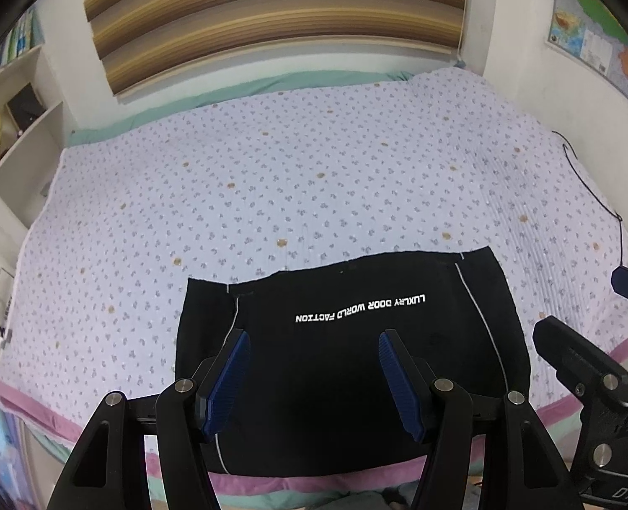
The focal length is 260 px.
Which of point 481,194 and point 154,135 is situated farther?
point 154,135

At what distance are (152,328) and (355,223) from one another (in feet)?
1.600

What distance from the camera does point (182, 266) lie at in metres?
0.511

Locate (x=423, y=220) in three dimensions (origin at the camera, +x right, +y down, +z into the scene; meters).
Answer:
(0.246, -0.080, 0.542)

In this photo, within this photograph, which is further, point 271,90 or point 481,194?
point 271,90

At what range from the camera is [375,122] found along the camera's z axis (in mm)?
730

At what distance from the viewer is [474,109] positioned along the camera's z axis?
0.619 meters

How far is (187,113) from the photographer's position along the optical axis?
2.553 ft

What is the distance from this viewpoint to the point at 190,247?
53.5 cm

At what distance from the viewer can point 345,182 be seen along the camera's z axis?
614 millimetres

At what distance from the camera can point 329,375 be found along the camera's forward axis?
347 millimetres

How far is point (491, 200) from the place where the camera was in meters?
0.532

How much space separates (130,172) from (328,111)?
70.3 centimetres

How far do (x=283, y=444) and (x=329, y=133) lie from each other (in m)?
0.769

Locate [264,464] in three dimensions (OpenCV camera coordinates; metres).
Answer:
(-0.072, 0.297, 0.272)

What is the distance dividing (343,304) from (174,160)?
67.4cm

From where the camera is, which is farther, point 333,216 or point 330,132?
point 330,132

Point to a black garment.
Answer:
(344, 356)
